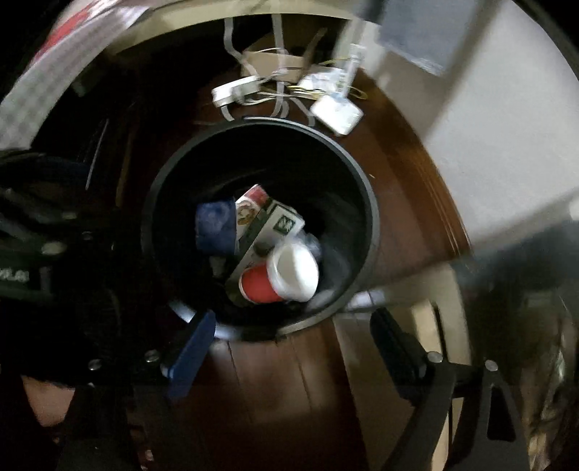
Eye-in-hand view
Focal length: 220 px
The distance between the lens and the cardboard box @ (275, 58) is 51 cm.
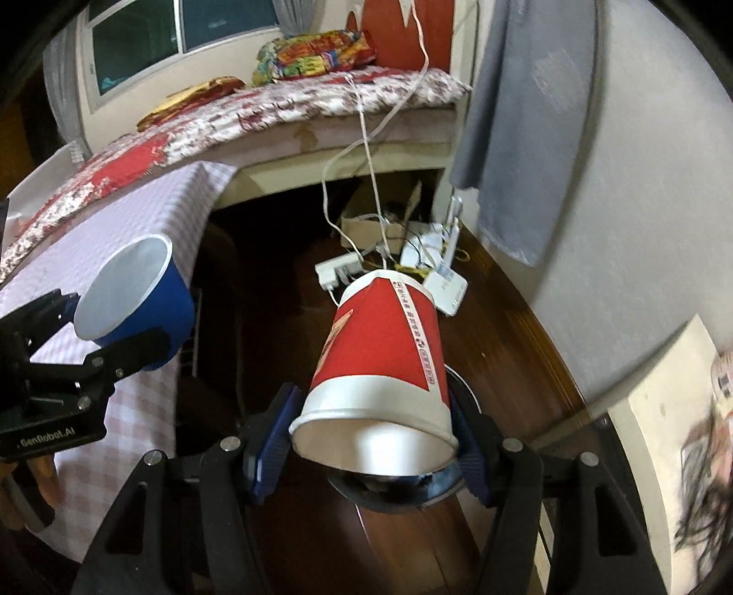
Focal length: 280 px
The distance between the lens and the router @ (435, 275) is 78 cm.
